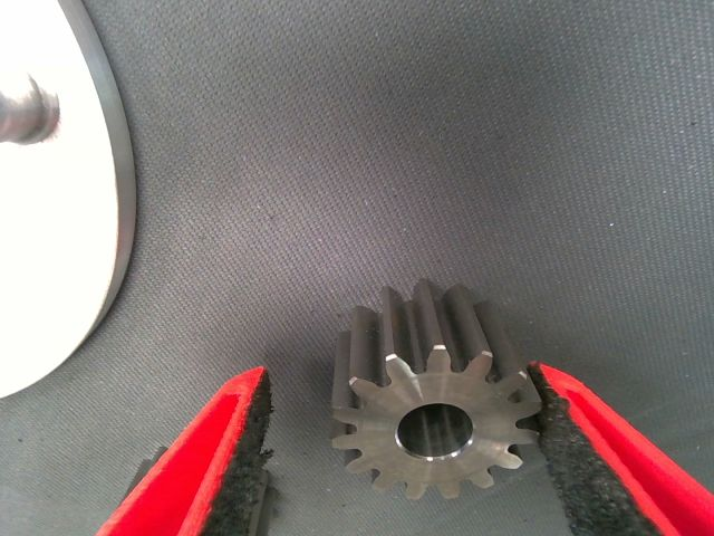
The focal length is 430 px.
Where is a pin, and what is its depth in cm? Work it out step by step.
Position in the image: (28, 106)
Edge pixels: (29, 75), (29, 143)
Size in the image = 143 − 75 = 68 px
Actual size ≈ 1.1 cm
Distance from the camera = focal length × actual size ÷ size in the image = 430 × 1.1 ÷ 68 = 7.0 cm
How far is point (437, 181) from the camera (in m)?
0.086
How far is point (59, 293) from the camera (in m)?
0.090
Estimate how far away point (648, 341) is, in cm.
10.2
